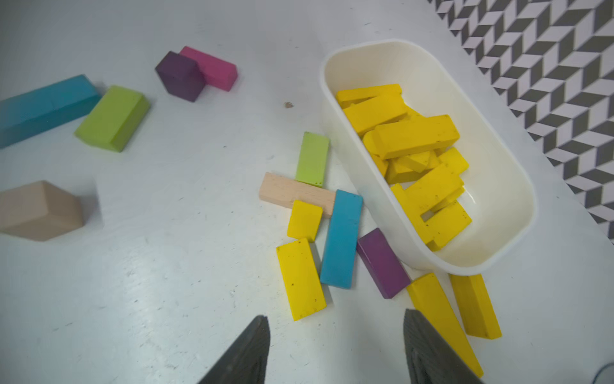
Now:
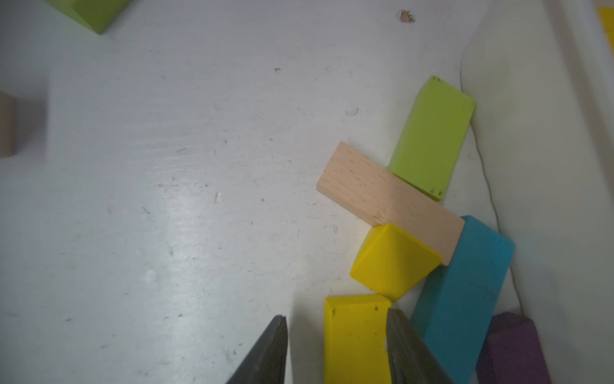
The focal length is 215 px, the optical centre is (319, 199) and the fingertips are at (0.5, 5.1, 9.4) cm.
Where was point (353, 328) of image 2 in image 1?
[290, 253]
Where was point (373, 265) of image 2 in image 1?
[295, 224]
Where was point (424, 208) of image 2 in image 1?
[314, 192]
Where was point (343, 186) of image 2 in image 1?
[272, 191]
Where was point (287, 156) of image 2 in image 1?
[240, 187]
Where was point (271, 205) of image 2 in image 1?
[237, 213]
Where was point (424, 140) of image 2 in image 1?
[306, 161]
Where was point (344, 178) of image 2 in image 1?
[271, 188]
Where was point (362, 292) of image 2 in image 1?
[294, 240]
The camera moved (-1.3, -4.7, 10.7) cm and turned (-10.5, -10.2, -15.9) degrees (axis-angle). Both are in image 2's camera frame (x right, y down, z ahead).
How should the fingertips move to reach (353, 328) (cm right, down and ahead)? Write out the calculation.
Match in image 1: (290, 253)
Lens distortion: small
With the camera's turn undone = (290, 253) rotated by (10.5, 10.2, 15.9) degrees = (321, 208)
Parallax in y = 208 - 328 = -120 px
Pixels from centre = 208 - 199 = 9 px
Depth = (focal length × move down - pixels from centre × move ahead) / parallax = (215 × (-4.7) - 9 × 10.7) / (-120) = (-1010.5 - 96.3) / (-120) = -1106.8 / (-120) = 9.2 cm
Right of the camera ≈ 1.4 cm
Down from the camera ≈ 5.2 cm
Offset = (right, down, depth) - fingertips = (1.4, 5.2, 9.2) - (0.5, 5.1, 9.4) = (0.9, 0.1, -0.2) cm
Between the fingers? yes
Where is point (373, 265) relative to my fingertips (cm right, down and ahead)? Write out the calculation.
Match in image 1: (295, 224)
Lens distortion: small
With the camera's turn undone = (295, 224) rotated by (10.5, 10.2, 15.9) degrees = (333, 183)
Parallax in y = 183 - 265 = -82 px
Pixels from centre = 183 - 199 = -16 px
Depth = (focal length × move down - pixels from centre × move ahead) / parallax = (215 × (-4.7) - (-16) × 10.7) / (-82) = (-1010.5 - (-171.2)) / (-82) = -839.3 / (-82) = 10.2 cm
Right of the camera ≈ 2.5 cm
Down from the camera ≈ 2.9 cm
Offset = (right, down, depth) - fingertips = (2.5, 2.9, 10.2) - (0.5, 5.1, 9.4) = (2.0, -2.2, 0.8) cm
Between the fingers? no
